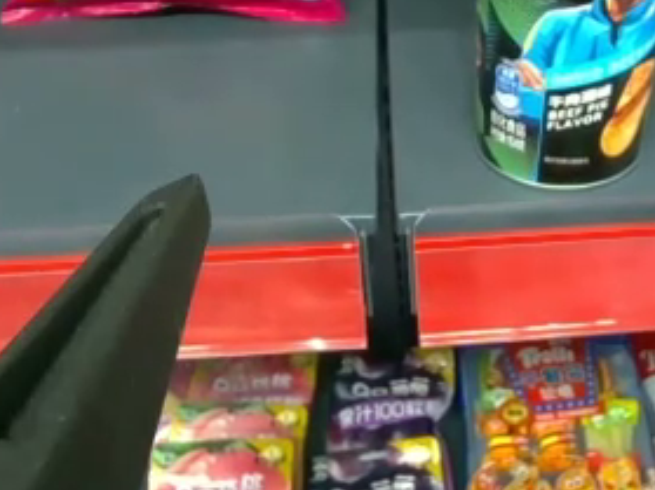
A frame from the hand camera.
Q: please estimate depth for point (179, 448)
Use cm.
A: 65.0 centimeters
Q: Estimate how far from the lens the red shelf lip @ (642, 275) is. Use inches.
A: 10.1 inches
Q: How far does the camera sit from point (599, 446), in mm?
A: 596 millimeters
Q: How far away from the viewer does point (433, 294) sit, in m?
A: 0.264 meters
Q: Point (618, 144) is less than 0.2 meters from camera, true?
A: no
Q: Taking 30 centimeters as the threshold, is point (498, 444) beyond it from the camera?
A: yes
